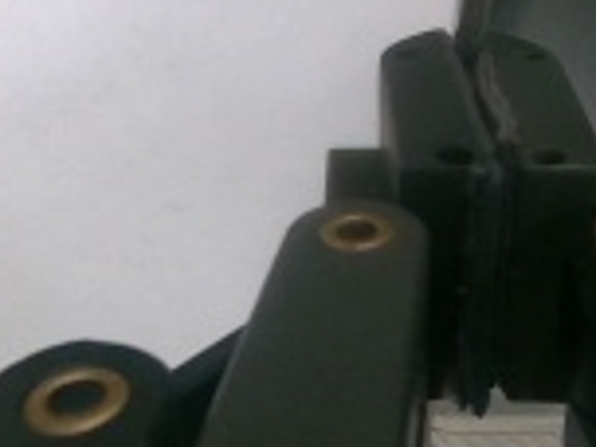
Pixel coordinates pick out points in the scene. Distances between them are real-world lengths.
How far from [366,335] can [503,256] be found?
0.087 ft

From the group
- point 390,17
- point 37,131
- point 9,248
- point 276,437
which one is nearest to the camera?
point 276,437

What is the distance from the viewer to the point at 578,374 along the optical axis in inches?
3.35

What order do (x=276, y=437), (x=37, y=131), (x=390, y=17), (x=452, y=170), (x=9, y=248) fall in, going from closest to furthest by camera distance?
(x=276, y=437) < (x=452, y=170) < (x=9, y=248) < (x=37, y=131) < (x=390, y=17)

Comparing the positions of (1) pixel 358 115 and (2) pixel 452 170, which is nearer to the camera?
(2) pixel 452 170

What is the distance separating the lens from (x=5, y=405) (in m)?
0.066

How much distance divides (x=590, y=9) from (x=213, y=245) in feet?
0.520

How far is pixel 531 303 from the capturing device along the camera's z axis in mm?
87

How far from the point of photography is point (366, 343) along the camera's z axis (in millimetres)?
66

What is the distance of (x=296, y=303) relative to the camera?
70mm

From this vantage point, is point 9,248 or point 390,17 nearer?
point 9,248

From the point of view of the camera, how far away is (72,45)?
0.955ft

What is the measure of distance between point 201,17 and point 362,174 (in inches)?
8.67

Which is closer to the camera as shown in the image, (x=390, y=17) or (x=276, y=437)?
(x=276, y=437)

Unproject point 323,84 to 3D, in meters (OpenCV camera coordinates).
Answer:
(0.010, -0.048, 0.294)

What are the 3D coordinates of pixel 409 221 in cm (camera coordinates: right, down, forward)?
(1.1, 0.0, 7.9)

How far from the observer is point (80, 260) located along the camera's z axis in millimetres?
252

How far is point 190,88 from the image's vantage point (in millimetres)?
288

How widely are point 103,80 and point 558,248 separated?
225 mm

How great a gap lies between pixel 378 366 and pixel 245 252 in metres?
0.196

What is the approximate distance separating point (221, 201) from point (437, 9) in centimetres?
11.9

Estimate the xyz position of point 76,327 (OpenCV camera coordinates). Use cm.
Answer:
(-5.9, 2.8, 24.1)

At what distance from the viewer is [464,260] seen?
0.287 feet
